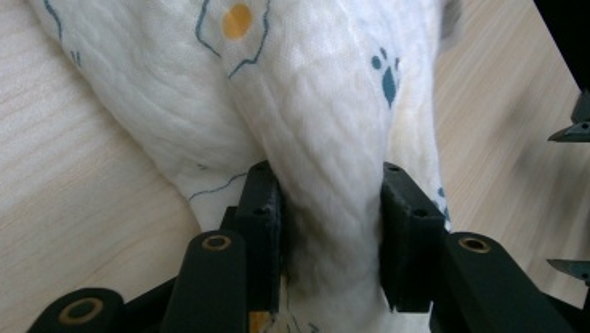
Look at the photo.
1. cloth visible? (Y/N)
Y
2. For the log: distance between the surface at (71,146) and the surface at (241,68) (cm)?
6.5 centimetres
